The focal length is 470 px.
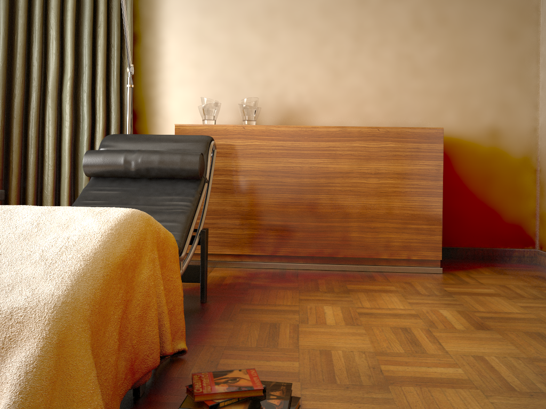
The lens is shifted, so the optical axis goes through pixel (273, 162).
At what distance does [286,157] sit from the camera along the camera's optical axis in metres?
2.94

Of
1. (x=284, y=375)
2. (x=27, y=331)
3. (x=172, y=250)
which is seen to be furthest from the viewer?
(x=172, y=250)

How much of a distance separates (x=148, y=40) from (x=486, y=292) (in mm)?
2741

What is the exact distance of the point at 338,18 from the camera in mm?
3370

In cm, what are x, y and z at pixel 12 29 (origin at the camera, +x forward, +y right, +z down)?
(279, -155, -79)

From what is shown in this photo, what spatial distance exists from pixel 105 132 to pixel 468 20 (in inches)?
103

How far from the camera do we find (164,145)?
2.38m

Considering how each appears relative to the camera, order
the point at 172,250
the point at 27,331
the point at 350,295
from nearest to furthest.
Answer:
the point at 27,331, the point at 172,250, the point at 350,295

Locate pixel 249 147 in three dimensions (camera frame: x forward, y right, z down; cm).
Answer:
(295, -15, -9)

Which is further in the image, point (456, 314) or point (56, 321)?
point (456, 314)

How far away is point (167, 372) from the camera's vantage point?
1.44 meters

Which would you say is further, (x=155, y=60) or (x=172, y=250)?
(x=155, y=60)

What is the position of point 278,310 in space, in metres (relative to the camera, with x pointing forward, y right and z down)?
(2.09, 0.02, 0.66)

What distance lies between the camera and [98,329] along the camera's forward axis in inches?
39.6

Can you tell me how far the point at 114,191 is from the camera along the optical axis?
7.21 feet

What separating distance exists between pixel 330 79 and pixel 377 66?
1.12 feet

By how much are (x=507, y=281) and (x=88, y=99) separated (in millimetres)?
2777

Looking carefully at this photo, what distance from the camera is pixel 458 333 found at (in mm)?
1842

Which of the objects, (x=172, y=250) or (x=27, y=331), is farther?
(x=172, y=250)

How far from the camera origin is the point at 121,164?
86.8 inches

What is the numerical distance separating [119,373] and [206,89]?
8.19 ft

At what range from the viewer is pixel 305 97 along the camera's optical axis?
133 inches

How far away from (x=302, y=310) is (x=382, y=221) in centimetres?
102
